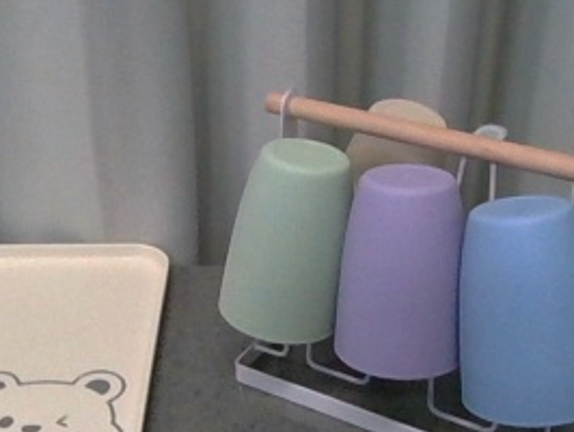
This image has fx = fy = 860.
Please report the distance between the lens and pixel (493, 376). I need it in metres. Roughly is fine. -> 0.44 m
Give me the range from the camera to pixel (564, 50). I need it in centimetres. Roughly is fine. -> 65 cm
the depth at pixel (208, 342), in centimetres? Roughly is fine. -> 60 cm
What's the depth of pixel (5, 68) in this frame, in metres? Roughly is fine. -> 0.65 m
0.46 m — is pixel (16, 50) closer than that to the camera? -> No
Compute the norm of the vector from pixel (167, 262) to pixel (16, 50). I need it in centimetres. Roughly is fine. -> 20 cm
